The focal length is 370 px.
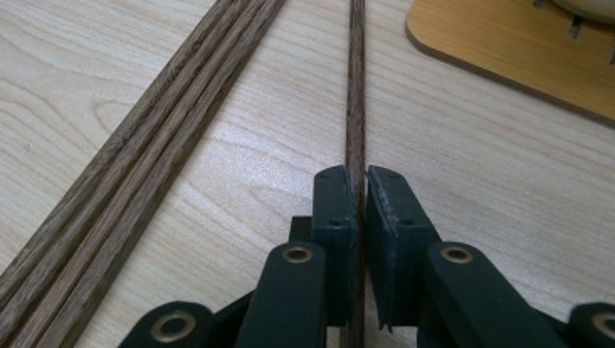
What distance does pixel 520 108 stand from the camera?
0.12 meters

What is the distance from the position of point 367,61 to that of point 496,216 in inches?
2.75

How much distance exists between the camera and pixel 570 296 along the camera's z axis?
0.335 feet

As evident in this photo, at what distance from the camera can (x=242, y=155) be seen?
0.12 meters

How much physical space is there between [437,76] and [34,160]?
0.474 ft

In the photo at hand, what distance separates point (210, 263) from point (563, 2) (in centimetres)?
15.0

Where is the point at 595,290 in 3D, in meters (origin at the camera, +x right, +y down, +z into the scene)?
(0.084, 0.034, 0.102)

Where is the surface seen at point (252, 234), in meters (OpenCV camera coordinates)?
(-0.017, 0.019, 0.115)

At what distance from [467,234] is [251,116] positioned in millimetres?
82

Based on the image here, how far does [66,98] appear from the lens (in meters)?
0.14

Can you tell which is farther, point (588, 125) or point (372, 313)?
point (588, 125)

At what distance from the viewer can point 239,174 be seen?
12.3cm

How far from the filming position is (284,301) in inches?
2.26

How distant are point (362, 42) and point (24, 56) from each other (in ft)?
0.43

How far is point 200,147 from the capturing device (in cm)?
12.7

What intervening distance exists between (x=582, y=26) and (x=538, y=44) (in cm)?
1.9

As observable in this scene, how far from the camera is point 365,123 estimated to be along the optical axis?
125mm

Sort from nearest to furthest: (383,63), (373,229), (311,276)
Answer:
(311,276) < (373,229) < (383,63)

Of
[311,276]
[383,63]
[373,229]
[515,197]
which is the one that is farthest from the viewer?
[383,63]

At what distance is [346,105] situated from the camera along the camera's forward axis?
128mm

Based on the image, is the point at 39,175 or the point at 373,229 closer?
the point at 373,229

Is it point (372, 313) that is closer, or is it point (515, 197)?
point (372, 313)

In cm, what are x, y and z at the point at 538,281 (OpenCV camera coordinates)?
(6.8, 3.2, 10.4)
